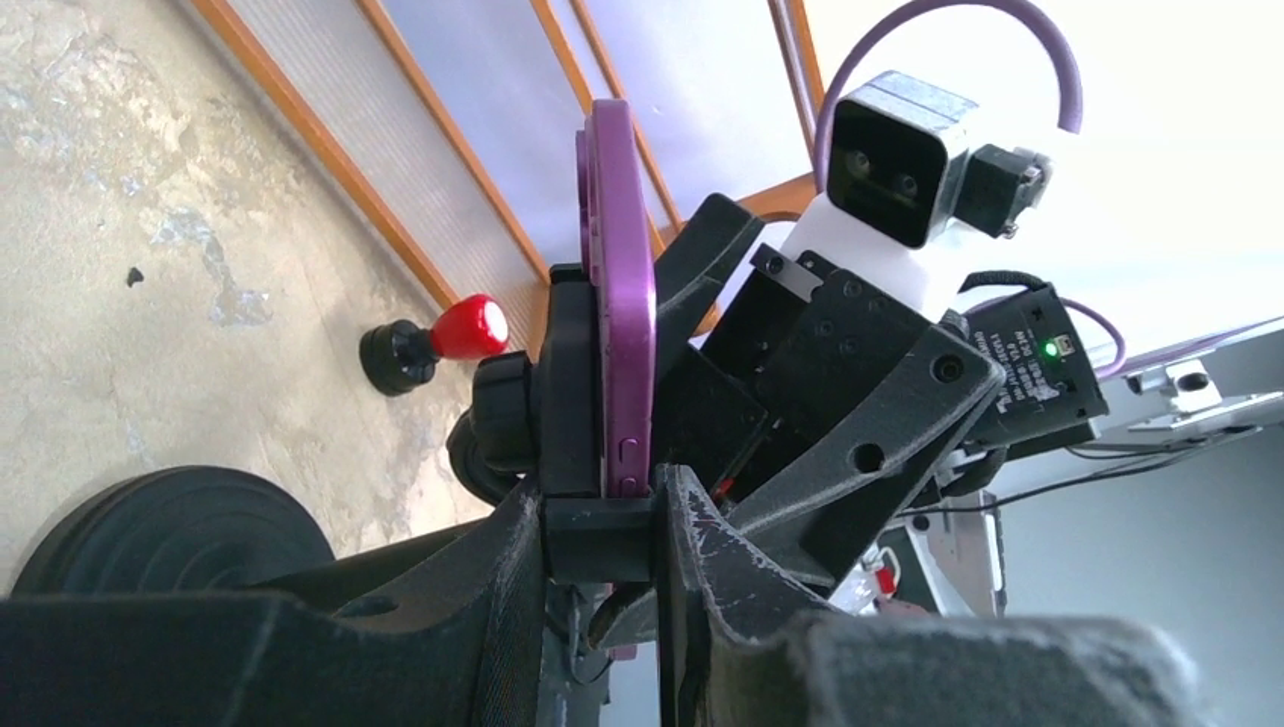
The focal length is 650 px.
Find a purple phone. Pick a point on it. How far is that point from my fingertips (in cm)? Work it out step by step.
Where the fingertips would meet: at (617, 480), depth ≈ 14.8 cm
Purple phone: at (612, 243), depth ≈ 9.9 cm
Forward = object depth − fingertip depth = 9.9 − 14.8 = -4.9 cm
Right of the fingertips ≈ 0.2 cm
Down from the fingertips ≈ -4.4 cm
Distance = √(forward² + right² + down²) = √((-4.9)² + 0.2² + (-4.4)²) = 6.6 cm
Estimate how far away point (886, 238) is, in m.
0.217
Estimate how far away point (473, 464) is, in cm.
18.4
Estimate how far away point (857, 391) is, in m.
0.200
